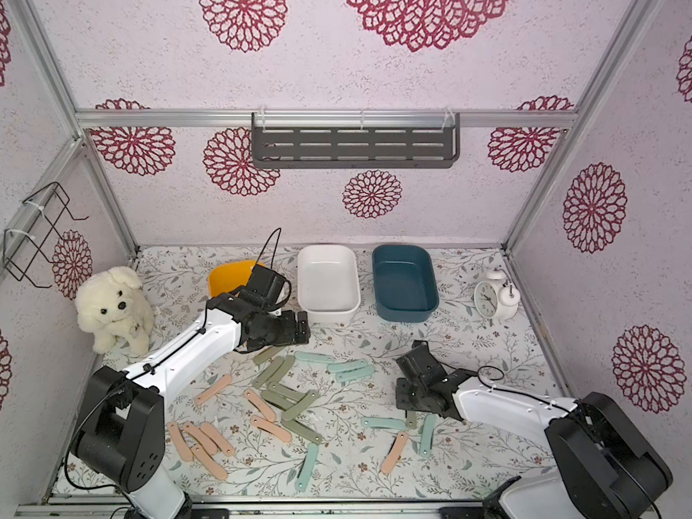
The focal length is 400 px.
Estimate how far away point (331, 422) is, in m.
0.891
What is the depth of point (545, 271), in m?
1.133
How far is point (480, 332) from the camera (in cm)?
104.6
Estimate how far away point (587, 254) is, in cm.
96.0
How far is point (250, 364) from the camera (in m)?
0.984
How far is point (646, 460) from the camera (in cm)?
45.2
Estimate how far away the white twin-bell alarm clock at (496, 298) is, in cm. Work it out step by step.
Physical span ~ 11.7 cm
Edge pixels: (479, 281), (513, 314)
Span in pixels = sqrt((513 - 479)**2 + (314 - 281)**2) = 47 px
Distance from the camera = focal length * physical span / span in pixels = 400 * 11.7 / 47 = 99.6 cm
